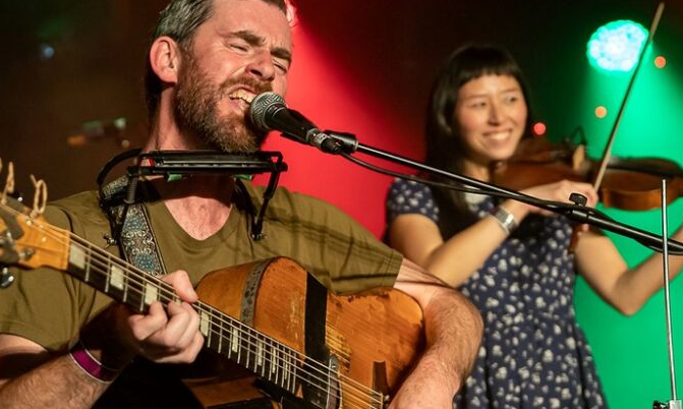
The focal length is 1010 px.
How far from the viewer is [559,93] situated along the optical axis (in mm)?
5166

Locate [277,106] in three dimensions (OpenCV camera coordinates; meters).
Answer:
(-0.14, -0.21, 2.19)

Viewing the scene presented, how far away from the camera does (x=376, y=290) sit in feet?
8.91

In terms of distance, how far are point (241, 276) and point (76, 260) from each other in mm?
523

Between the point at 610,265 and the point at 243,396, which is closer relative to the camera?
the point at 243,396

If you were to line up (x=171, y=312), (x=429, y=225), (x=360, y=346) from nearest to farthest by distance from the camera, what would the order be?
(x=171, y=312), (x=360, y=346), (x=429, y=225)

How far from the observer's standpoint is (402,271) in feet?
9.43

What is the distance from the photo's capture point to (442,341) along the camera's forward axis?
2.59 metres

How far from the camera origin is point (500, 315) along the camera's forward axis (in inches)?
142

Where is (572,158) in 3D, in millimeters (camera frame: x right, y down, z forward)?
(926, -185, 4080)

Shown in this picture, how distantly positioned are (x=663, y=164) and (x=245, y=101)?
225 centimetres

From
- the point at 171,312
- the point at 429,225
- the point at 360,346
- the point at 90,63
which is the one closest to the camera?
the point at 171,312

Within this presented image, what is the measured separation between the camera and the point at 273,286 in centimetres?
214

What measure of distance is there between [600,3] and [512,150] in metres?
1.62

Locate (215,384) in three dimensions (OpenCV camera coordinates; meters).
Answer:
(-0.25, 0.36, 2.00)

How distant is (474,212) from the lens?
12.9 ft

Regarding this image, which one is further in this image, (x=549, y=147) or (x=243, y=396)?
(x=549, y=147)

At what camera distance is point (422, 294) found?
286 centimetres

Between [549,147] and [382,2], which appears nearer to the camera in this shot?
[549,147]

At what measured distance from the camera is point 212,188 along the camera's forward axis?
99.4 inches

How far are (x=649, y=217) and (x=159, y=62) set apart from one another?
124 inches

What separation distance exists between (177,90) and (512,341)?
5.09 feet

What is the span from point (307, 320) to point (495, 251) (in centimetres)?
164
